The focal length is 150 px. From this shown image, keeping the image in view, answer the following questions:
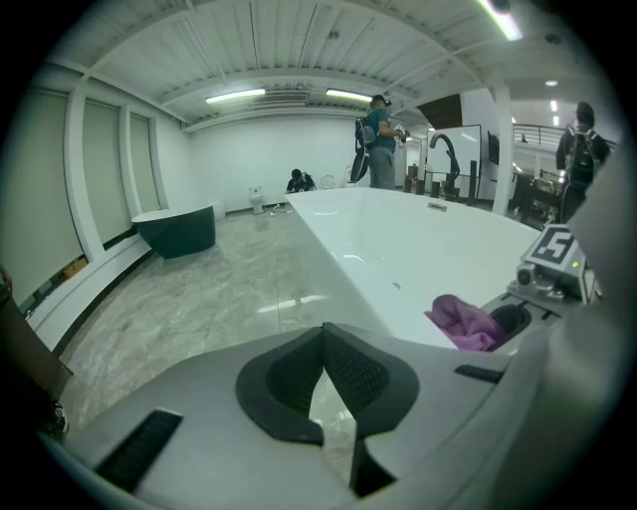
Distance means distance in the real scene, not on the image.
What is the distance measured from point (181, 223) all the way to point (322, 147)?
12.695ft

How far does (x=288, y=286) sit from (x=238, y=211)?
3.73 m

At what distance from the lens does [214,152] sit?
3.01m

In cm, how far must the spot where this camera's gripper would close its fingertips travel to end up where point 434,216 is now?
81.1

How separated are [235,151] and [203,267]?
351.1 cm

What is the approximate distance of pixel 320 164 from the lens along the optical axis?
3.87 meters

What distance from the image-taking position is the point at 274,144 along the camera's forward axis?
3.37m

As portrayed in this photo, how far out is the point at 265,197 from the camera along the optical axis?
3875 mm

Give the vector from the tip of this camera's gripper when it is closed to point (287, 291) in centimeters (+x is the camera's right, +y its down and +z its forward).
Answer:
(-23.8, 20.3, 87.5)

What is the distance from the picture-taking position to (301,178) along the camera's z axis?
2645mm

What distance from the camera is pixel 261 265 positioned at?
1.30 meters

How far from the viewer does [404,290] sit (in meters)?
0.75

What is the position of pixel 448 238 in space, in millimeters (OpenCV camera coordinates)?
(595, -70, 581)

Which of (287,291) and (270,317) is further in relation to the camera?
(287,291)

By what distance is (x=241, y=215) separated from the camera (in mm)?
3432

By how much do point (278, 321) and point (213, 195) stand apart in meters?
4.25

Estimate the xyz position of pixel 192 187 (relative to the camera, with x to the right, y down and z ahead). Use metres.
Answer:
(-3.344, -1.711, 3.027)

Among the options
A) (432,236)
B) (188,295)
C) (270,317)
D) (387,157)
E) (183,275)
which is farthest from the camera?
(387,157)

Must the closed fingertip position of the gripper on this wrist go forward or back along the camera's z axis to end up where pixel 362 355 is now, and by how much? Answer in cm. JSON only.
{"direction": "back", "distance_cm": 3.8}

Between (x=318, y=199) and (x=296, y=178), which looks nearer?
(x=318, y=199)

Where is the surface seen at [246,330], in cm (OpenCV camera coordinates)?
(-40.6, 41.7, 71.5)

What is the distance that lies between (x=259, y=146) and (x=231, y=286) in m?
3.90

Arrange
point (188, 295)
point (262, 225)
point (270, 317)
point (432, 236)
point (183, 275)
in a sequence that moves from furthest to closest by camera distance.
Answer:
point (262, 225)
point (183, 275)
point (188, 295)
point (270, 317)
point (432, 236)

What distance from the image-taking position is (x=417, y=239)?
0.74m

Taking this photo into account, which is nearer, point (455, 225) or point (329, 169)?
point (455, 225)

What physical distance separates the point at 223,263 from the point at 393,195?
161.4 cm

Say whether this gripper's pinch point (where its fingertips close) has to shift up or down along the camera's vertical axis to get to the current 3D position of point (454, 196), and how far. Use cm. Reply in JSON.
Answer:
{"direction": "up", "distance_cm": 32.8}
